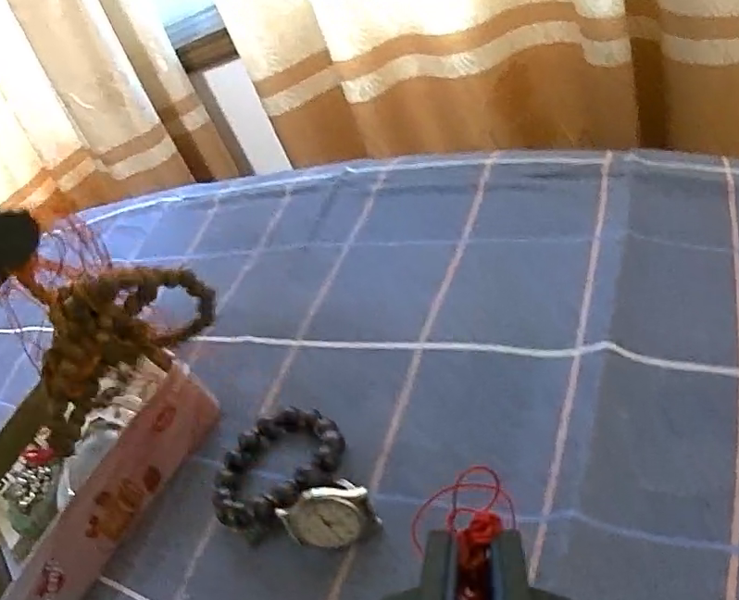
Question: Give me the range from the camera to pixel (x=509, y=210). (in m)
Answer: Around 0.379 m.

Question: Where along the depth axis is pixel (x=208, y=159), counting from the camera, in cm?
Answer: Its depth is about 102.8 cm.

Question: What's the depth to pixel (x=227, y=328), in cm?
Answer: Roughly 40.6 cm from the viewpoint.

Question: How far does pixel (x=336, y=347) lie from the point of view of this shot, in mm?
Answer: About 347 mm.

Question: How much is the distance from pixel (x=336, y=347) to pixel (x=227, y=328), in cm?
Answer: My estimate is 10.3 cm.

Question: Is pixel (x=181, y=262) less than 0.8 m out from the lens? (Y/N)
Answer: Y.

